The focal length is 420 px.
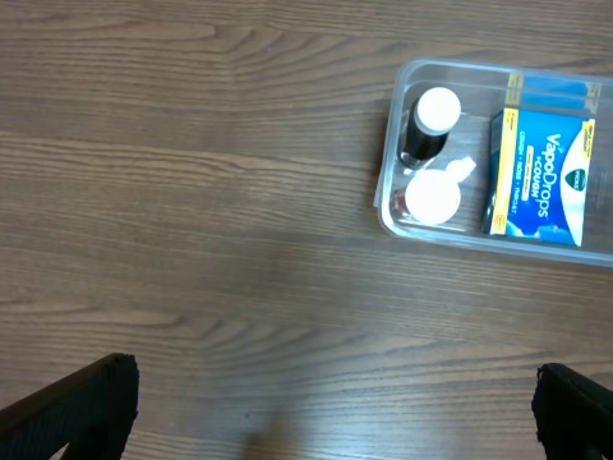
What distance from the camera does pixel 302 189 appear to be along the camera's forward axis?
0.405 m

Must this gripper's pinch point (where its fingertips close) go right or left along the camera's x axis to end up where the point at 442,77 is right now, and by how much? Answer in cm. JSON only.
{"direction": "right", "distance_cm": 9.6}

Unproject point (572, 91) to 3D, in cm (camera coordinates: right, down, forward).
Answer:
(20.6, -10.8, 30.6)

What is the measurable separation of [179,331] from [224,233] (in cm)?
10.7

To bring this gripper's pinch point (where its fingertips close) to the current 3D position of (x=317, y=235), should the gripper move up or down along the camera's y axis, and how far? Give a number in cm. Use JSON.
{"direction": "up", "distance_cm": 2.8}

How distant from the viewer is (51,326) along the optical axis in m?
0.428

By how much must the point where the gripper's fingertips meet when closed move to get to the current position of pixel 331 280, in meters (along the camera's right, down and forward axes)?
(0.019, 0.015, 0.309)

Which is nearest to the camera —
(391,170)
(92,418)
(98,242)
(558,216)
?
(92,418)

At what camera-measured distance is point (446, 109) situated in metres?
0.278

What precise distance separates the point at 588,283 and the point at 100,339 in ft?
1.583

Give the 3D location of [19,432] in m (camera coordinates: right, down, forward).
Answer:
(-0.043, 0.030, 0.065)

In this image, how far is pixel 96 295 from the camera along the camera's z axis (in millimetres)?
424

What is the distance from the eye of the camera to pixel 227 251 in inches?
16.21

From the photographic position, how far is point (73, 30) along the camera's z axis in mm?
422

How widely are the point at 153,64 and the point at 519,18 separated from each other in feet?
1.172

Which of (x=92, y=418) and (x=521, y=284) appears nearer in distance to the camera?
(x=92, y=418)

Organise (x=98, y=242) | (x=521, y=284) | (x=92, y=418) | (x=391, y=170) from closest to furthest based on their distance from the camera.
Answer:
(x=92, y=418) < (x=391, y=170) < (x=521, y=284) < (x=98, y=242)

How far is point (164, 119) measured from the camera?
1.362ft

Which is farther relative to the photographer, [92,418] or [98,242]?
[98,242]

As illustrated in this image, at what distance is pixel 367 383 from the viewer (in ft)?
1.320

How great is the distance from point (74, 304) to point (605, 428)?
457 mm

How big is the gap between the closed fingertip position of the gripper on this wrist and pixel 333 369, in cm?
32.7

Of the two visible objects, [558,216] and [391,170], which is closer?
[391,170]

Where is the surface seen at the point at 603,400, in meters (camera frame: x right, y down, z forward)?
(0.053, 0.030, 0.070)

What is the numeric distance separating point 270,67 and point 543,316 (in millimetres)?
359

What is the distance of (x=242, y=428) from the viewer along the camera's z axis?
1.356ft

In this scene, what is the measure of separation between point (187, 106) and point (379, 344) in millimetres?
299
